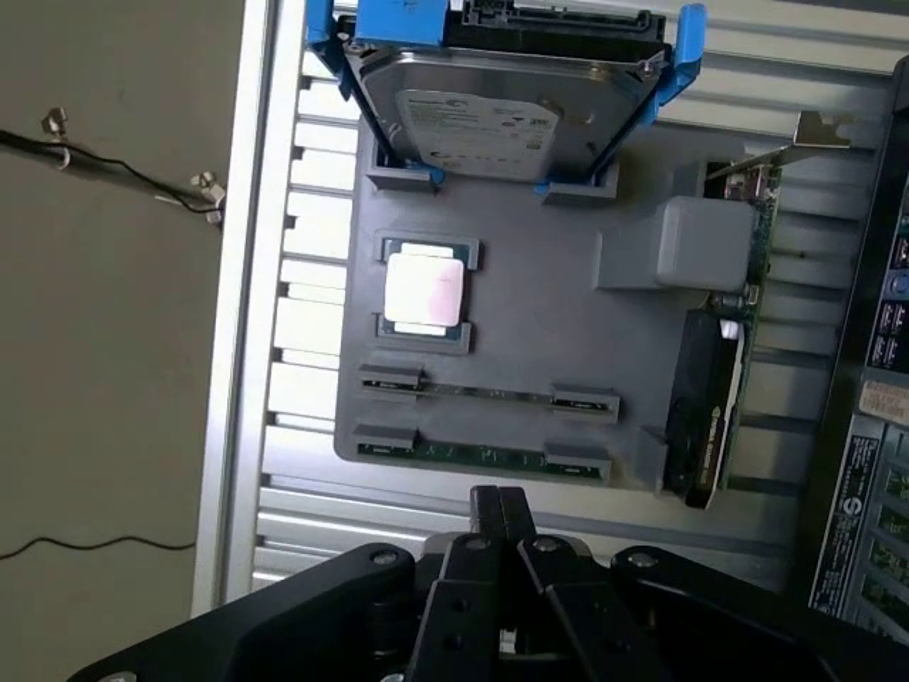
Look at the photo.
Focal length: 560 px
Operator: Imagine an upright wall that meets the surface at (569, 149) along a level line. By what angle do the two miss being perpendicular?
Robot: 88 deg
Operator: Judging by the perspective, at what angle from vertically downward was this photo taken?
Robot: 5 deg
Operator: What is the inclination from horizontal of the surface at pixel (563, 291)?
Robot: 1 deg
